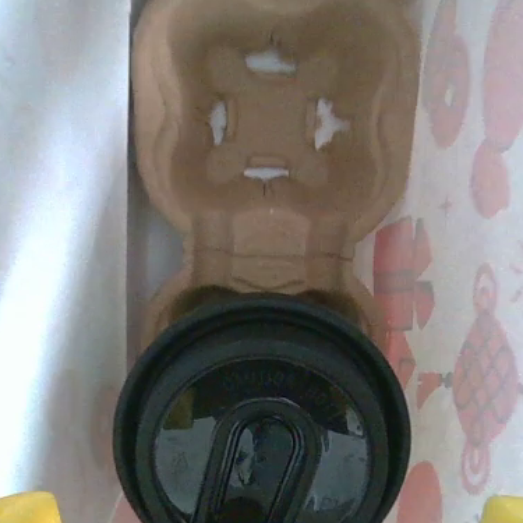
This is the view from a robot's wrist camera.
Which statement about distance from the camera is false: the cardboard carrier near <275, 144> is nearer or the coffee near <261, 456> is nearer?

The cardboard carrier is nearer

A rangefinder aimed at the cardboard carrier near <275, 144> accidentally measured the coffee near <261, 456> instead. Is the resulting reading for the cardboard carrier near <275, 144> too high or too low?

Too low

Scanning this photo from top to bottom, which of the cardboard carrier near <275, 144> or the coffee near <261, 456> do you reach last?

The coffee

